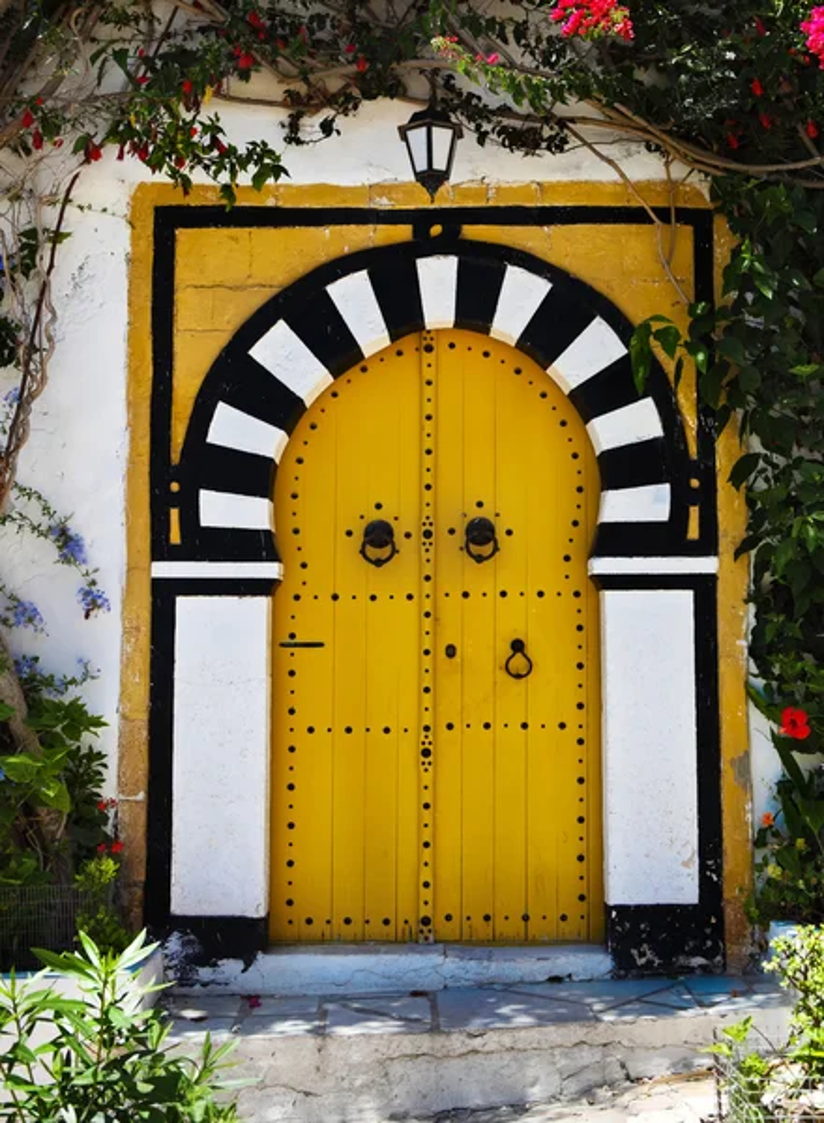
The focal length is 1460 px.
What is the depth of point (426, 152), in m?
5.404
